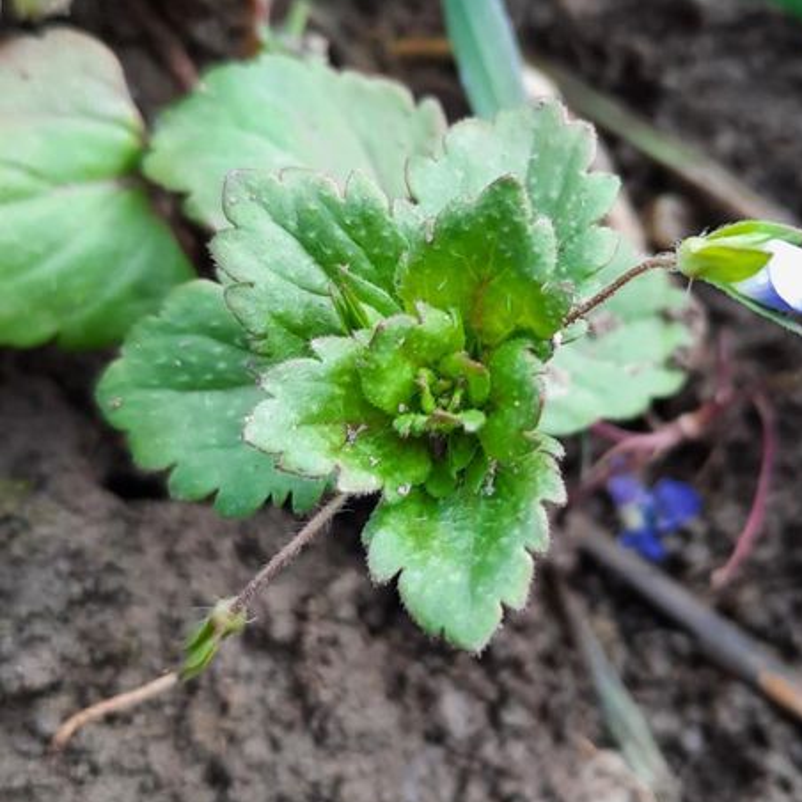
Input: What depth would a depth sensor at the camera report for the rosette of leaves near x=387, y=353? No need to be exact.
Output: 11 cm, roughly.
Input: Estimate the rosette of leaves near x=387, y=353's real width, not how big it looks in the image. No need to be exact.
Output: Close to 3 cm.
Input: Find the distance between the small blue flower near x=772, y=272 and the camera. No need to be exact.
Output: It's 11 cm away.
